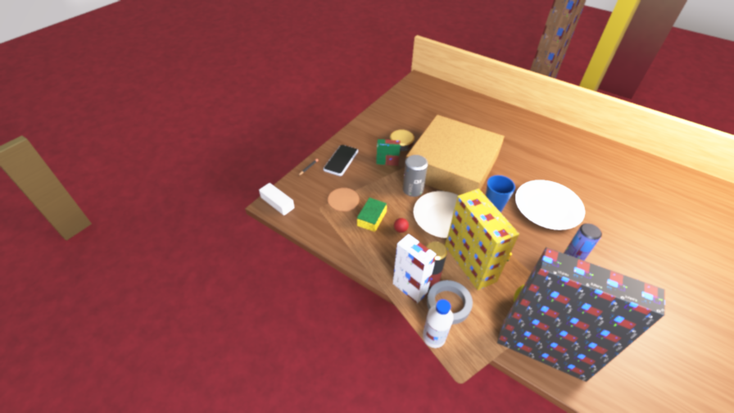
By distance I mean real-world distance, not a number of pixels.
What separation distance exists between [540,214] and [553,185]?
131 mm

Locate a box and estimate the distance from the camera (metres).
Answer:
(578, 315), 0.769 metres

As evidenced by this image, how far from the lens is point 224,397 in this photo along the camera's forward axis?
170.8 centimetres

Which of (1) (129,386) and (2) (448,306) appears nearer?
(2) (448,306)

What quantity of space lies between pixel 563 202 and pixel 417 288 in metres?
0.599

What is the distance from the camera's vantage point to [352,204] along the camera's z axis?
4.103 ft

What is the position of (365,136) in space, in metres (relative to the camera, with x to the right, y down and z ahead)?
(-0.004, -0.253, 1.481)

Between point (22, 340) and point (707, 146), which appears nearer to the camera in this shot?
point (707, 146)

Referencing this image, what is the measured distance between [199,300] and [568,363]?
5.544 feet

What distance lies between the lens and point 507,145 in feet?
4.780

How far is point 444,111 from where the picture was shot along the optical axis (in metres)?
1.593

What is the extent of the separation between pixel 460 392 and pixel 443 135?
1102mm

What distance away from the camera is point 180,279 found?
6.838 feet

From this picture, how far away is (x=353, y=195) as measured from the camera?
1.276 m

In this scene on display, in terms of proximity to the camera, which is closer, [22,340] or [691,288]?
[691,288]

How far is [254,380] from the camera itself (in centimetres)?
175.6

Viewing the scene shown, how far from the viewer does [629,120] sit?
4.630 ft

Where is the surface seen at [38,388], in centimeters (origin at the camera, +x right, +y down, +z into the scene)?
(-138.5, 76.4, 172.4)

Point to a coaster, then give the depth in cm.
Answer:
[343, 199], 126.4 cm
